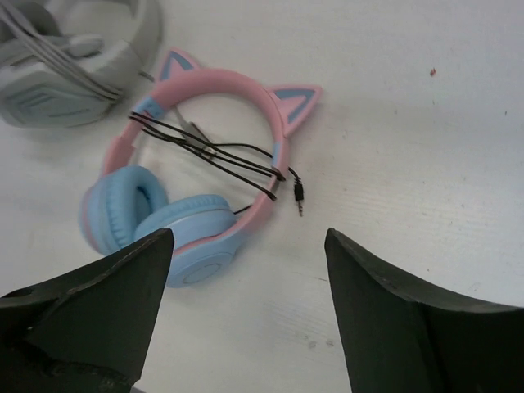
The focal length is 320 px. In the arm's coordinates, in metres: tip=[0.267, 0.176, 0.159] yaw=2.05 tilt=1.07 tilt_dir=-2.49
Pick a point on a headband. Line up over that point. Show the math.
Headband: pixel (286, 104)
Where the gripper would land: (303, 245)
Error right in the picture ≈ -0.007 m
Error up in the picture ≈ 0.119 m
Picture right, in the arm's axes = (cos(yaw), sin(yaw)) = (cos(2.05), sin(2.05)) = (-0.461, 0.887)
Picture up, in the arm's axes = (-sin(yaw), cos(yaw)) = (-0.887, -0.461)
Move = error right · picture right + error up · picture up = -0.007 · (-0.461, 0.887) + 0.119 · (-0.887, -0.461) = (-0.102, -0.061) m
New position = tip + move = (0.267, 0.176) + (-0.102, -0.061) = (0.165, 0.115) m
Distance to move = √((-0.102)² + (-0.061)²) = 0.119 m
Lined up already (within 0.02 m)? 0.119 ≥ 0.02, so no
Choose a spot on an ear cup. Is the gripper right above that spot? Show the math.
Ear cup: pixel (129, 194)
Where the gripper would land: (303, 245)
Error right in the picture ≈ -0.137 m
Error up in the picture ≈ 0.040 m
Picture right, in the arm's axes = (cos(yaw), sin(yaw)) = (cos(2.05), sin(2.05)) = (-0.461, 0.887)
Picture up, in the arm's axes = (-sin(yaw), cos(yaw)) = (-0.887, -0.461)
Move = error right · picture right + error up · picture up = -0.137 · (-0.461, 0.887) + 0.040 · (-0.887, -0.461) = (0.028, -0.140) m
New position = tip + move = (0.267, 0.176) + (0.028, -0.140) = (0.295, 0.036) m
Distance to move = √(0.028² + (-0.140)²) = 0.143 m
Lined up (within 0.02 m)? 0.143 ≥ 0.02, so no
